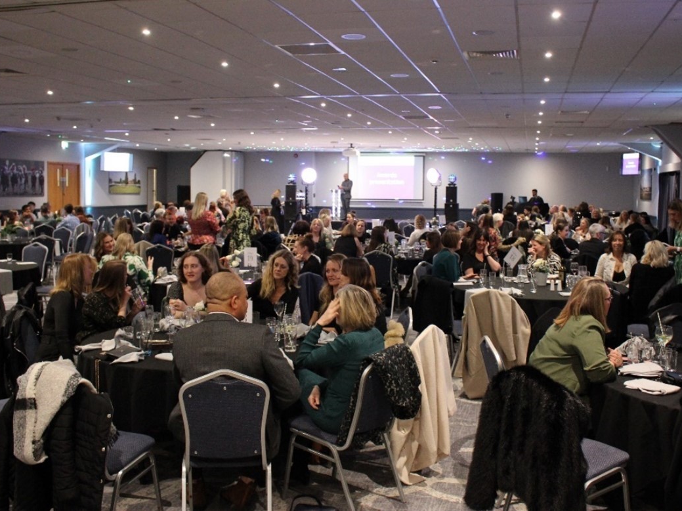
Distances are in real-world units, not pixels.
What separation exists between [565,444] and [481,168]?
28827 mm

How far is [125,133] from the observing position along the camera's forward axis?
2158 cm

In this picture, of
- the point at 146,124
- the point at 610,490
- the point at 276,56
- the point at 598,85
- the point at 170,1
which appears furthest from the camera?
the point at 146,124

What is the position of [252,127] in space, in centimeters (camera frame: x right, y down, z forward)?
(-220, -319, 1869)

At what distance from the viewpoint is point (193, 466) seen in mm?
3546

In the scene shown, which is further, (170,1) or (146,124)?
(146,124)

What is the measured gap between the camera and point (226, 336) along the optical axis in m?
3.46

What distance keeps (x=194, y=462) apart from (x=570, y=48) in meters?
5.96

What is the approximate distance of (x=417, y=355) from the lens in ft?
13.4

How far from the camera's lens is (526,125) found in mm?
16990

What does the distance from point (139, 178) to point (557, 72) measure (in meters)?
24.8

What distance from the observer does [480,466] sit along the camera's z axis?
2.98m

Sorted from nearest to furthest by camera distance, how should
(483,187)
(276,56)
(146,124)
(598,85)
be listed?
(276,56), (598,85), (146,124), (483,187)

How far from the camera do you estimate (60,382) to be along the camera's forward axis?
2983 millimetres

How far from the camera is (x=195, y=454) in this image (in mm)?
3473

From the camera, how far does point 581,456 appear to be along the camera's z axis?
282cm

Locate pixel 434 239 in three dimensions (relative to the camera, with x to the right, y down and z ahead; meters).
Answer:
(1.12, -0.20, 8.91)

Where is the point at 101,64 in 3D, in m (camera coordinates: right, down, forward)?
(-2.92, -2.33, 9.24)

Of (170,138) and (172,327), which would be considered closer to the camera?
(172,327)

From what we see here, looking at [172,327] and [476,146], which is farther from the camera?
[476,146]

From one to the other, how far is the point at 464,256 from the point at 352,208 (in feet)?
77.0

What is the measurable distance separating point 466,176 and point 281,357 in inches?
1113

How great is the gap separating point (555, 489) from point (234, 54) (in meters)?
6.69
